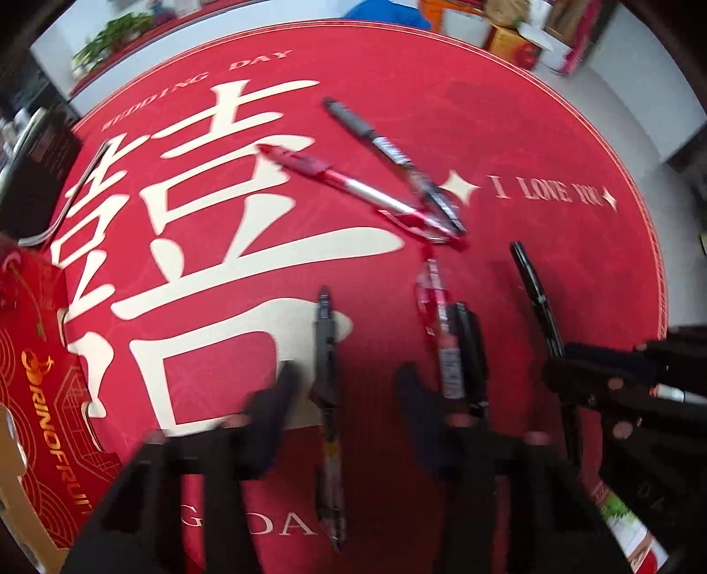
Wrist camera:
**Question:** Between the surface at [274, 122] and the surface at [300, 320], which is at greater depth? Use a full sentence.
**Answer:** Of the two, the surface at [274, 122] and the surface at [300, 320], the farther is the surface at [274, 122].

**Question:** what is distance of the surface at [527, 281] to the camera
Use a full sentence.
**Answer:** Along the camera's viewing axis, the surface at [527, 281] is 11.1 centimeters out.

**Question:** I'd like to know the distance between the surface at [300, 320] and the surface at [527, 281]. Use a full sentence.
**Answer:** The 3D distance between the surface at [300, 320] and the surface at [527, 281] comes to 11.4 centimeters.

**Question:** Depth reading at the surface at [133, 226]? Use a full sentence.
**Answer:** The distance between the lens and the surface at [133, 226] is 14.3 centimeters.

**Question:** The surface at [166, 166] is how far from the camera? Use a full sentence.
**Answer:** Along the camera's viewing axis, the surface at [166, 166] is 15.3 centimeters out.

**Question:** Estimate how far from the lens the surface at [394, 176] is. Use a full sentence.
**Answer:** Relative to the camera, the surface at [394, 176] sits at a depth of 14.8 centimeters.

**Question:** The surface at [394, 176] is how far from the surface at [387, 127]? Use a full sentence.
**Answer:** Going straight from the surface at [387, 127] to the surface at [394, 176] covers 4.6 centimeters.

